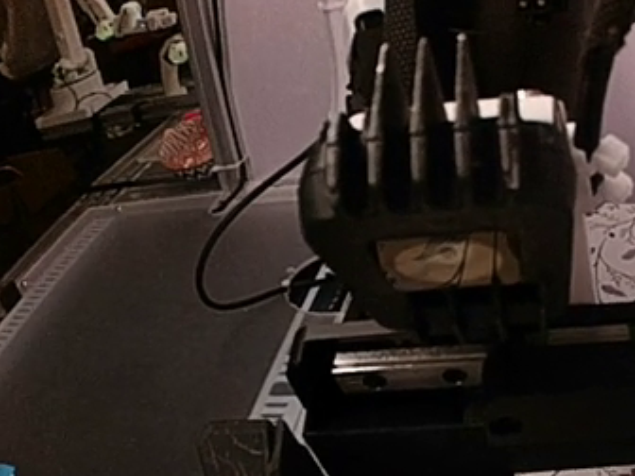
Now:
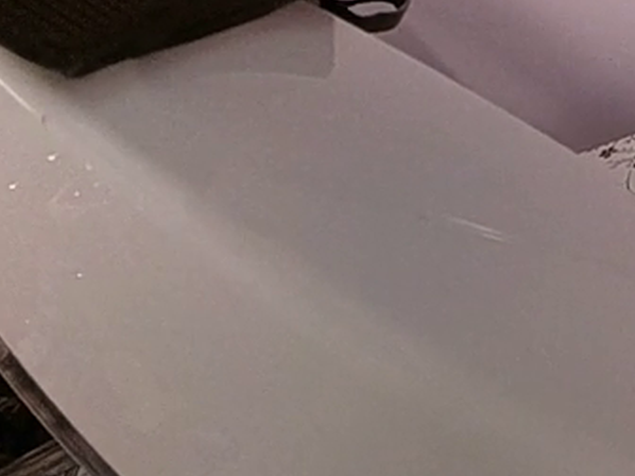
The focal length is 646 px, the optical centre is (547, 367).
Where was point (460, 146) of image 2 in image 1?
moved
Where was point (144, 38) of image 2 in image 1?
moved
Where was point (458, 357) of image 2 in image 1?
moved
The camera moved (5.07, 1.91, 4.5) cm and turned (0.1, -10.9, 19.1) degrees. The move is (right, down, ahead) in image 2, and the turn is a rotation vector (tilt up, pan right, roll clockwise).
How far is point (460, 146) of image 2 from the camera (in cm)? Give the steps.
Match in image 1: it moved, so can't triangulate
Depth by eye: about 9.4 cm
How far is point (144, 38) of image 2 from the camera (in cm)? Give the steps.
Match in image 1: it moved, so can't triangulate
Depth by eye: about 5.8 cm
